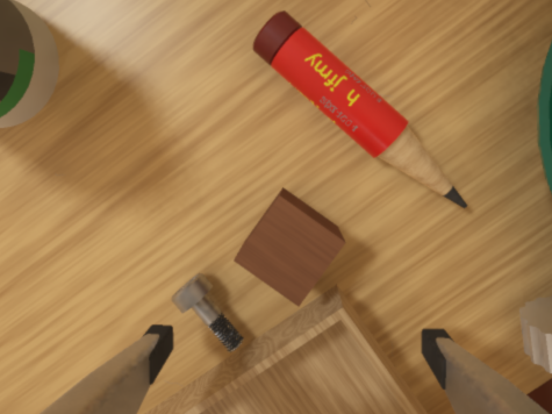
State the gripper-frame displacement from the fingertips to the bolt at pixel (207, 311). Left by 1.3 in; up by 0.2 in; forward by 0.5 in.
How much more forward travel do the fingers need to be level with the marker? 0.2 in.
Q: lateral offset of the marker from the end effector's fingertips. Right by 0.7 in.
